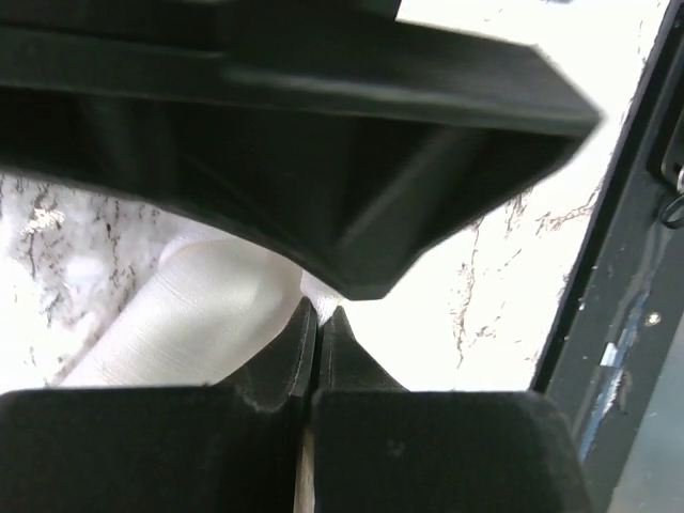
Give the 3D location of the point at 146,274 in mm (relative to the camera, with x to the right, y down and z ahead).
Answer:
(-65, 4, 138)

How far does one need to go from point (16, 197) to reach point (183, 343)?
0.06m

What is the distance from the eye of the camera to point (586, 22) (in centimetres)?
21.3

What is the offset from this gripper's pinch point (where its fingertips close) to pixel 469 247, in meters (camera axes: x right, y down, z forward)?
(0.067, -0.026, 0.054)

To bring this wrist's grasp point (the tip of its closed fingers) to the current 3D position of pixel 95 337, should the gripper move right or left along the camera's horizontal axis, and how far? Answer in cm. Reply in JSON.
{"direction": "left", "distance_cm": 7.4}

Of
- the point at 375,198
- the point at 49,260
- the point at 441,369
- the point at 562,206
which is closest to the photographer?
the point at 375,198

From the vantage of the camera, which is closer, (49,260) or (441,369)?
(49,260)

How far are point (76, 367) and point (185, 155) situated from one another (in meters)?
0.11

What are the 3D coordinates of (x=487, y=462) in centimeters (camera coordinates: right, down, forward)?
(1.0, 1.5, 3.0)

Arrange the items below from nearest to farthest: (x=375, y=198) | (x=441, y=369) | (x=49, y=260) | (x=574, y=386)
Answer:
(x=375, y=198)
(x=49, y=260)
(x=441, y=369)
(x=574, y=386)

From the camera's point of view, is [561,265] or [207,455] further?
[561,265]

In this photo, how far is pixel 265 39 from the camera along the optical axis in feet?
0.14

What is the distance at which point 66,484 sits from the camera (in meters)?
0.03

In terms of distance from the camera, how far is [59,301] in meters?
0.13

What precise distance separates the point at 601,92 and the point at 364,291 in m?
0.21

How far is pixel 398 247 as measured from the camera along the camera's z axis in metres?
0.10

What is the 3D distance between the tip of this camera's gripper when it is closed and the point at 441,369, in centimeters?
9.0

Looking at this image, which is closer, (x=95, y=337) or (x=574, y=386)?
(x=95, y=337)

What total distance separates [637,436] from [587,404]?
8.0 centimetres

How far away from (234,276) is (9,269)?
65mm

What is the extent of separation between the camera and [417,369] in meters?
0.20

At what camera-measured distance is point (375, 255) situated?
9.9cm

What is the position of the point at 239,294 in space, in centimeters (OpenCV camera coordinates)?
(-3.6, 1.1, 14.5)

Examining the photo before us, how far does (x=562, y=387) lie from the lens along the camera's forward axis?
26.5 centimetres

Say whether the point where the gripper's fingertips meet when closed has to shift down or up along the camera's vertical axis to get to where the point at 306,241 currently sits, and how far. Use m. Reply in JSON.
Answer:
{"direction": "up", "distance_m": 0.023}

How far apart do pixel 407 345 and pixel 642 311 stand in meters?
0.20

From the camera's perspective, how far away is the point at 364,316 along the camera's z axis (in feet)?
0.60
